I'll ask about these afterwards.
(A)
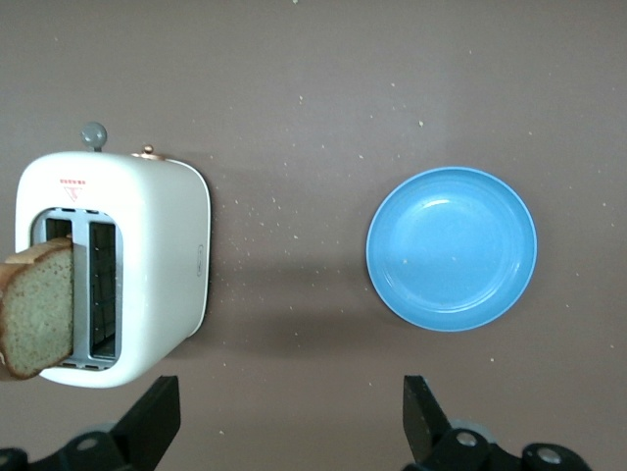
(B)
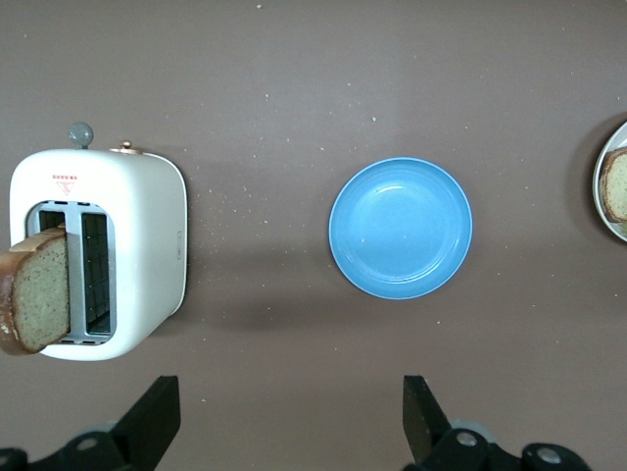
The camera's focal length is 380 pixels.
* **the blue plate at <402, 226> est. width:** 20.0 centimetres.
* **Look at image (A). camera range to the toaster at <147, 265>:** 34.2 centimetres.
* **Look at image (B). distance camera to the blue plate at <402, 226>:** 53.9 centimetres.
